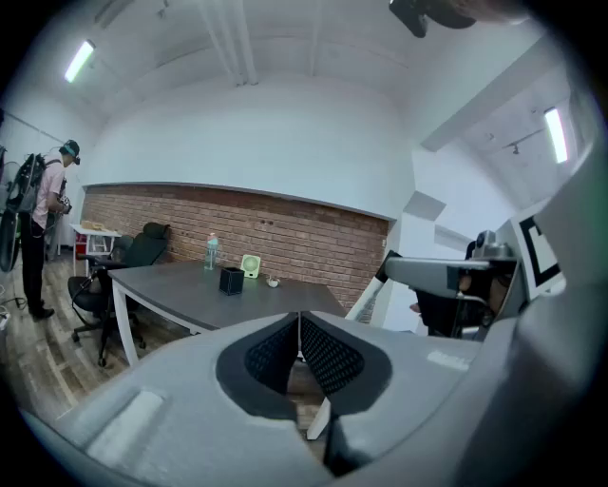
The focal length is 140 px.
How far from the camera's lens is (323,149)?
1.126 meters

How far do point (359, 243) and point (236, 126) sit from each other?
165.0 centimetres

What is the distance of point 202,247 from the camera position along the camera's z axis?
119.0 cm

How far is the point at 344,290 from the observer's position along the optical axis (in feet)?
4.050

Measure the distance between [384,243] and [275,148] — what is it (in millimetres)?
1323

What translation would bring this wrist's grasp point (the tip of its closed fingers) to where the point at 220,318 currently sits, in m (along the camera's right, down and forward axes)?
(-0.305, 0.224, 0.330)

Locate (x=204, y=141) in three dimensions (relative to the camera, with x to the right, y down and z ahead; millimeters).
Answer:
(-976, -996, 1080)

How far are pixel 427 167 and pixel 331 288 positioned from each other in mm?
1414

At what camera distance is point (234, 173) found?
108.7 cm

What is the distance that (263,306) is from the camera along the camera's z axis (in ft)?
2.024

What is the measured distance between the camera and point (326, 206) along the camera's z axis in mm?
1254

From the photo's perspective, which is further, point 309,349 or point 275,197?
point 275,197

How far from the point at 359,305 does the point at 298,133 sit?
56.50 inches

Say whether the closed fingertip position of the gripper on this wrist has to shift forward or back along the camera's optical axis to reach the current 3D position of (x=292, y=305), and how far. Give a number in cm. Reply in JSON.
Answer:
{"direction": "forward", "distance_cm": 57.4}

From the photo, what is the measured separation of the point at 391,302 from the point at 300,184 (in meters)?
1.257

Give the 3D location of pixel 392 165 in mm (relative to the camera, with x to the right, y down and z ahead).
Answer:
(863, -730, 1157)

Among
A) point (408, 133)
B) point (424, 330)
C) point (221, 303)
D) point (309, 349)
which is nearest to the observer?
point (309, 349)

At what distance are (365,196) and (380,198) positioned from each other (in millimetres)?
150

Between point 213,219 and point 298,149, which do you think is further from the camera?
point 213,219

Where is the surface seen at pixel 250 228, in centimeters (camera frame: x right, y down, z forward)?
(-46.7, -11.4, 121.8)

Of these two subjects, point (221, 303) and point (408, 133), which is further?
point (408, 133)

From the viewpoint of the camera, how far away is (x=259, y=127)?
1.108 metres

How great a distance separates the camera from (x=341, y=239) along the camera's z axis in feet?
4.107

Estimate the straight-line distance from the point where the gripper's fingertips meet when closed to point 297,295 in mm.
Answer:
797

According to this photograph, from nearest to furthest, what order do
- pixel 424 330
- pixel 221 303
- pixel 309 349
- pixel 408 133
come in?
pixel 309 349 < pixel 221 303 < pixel 424 330 < pixel 408 133

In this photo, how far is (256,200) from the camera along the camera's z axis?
122.7 centimetres

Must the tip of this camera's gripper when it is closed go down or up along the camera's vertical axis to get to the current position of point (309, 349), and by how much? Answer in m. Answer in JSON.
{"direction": "down", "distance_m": 0.028}
